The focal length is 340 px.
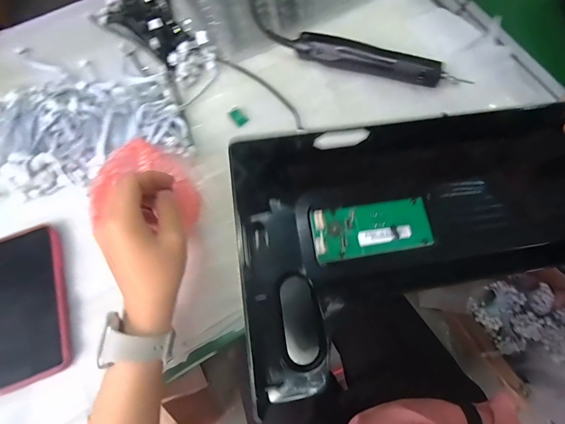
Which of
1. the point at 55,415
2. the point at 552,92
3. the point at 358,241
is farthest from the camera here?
the point at 552,92

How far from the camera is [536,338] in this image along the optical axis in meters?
0.77

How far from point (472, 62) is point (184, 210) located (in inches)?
16.45

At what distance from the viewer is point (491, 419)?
39.9 cm

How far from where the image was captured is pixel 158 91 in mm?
477

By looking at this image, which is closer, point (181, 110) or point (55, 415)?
point (55, 415)

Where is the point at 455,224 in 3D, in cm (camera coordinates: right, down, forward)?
(17.4, 1.2, 31.9)

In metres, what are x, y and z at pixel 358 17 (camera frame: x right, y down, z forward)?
(0.116, -0.292, 0.492)

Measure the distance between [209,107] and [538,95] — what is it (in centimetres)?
44.0

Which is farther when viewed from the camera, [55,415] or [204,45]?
[204,45]

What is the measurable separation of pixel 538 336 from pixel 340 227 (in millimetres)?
797

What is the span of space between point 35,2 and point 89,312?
2.18m

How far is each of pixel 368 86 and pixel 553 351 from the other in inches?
30.97

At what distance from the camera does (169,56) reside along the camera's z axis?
0.47 meters

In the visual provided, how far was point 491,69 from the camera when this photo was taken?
1.393ft

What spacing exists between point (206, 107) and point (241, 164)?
0.764 ft

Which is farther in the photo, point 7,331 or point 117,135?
point 117,135

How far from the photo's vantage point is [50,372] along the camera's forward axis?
364 millimetres

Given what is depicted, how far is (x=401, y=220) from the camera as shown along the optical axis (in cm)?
30.7

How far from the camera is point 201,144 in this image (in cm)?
44.3

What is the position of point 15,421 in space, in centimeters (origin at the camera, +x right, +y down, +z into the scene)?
(-25.5, 20.3, 35.7)

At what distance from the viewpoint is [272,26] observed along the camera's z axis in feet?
1.56

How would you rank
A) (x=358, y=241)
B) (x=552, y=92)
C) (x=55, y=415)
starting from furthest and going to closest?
1. (x=552, y=92)
2. (x=55, y=415)
3. (x=358, y=241)
